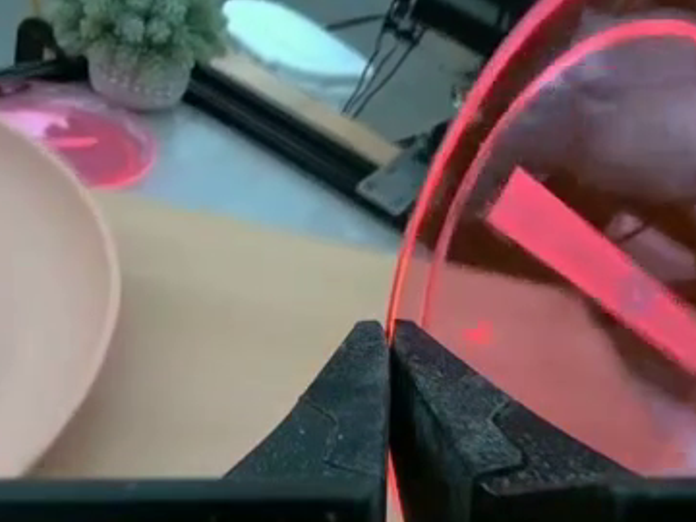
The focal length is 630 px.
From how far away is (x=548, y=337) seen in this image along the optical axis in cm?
14.5

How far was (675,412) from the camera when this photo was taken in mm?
159

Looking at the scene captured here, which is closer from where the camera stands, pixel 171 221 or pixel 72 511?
pixel 72 511

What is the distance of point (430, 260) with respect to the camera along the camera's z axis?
0.437 ft

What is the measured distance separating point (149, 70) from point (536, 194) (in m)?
0.479

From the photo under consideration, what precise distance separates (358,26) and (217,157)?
11.784 feet

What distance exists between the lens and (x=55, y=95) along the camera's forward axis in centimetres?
55.3

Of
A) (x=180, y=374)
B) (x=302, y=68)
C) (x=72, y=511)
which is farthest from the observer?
(x=302, y=68)

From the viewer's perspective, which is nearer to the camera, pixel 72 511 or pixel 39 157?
pixel 72 511

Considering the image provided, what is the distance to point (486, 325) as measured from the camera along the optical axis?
0.140 m

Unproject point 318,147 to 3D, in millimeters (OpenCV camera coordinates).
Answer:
(-32, -118, 653)

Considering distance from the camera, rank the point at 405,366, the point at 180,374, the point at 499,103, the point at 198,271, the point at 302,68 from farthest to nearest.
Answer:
the point at 302,68 > the point at 198,271 > the point at 180,374 > the point at 499,103 > the point at 405,366

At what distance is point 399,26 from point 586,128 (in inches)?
37.05

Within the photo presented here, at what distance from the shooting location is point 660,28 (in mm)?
141

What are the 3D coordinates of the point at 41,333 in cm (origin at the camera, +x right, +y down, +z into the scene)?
(-9.1, 2.1, 18.2)

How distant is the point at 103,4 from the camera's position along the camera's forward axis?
0.504m

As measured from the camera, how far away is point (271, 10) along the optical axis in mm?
1673

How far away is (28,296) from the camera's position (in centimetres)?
19.0

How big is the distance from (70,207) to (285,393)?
9.1 centimetres

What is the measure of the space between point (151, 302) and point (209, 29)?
422mm

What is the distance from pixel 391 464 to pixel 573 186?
8.0cm

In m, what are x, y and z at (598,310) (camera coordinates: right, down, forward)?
(0.058, 0.011, 0.148)

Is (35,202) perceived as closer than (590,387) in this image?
No
